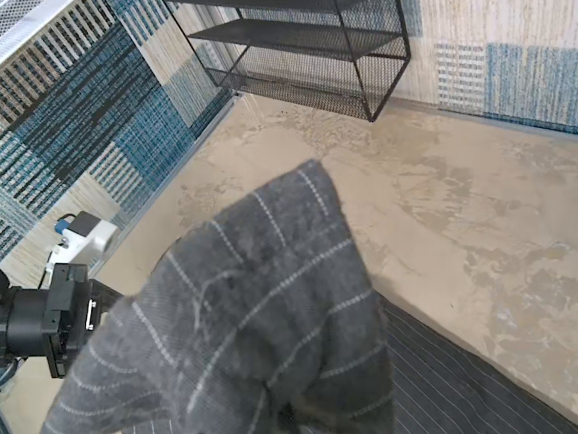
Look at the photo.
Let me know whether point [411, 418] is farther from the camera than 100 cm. no
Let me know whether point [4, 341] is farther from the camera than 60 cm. no
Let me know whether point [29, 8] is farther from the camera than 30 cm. yes
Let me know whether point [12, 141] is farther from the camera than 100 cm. no
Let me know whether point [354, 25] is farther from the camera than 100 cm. no
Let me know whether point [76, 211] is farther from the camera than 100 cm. no
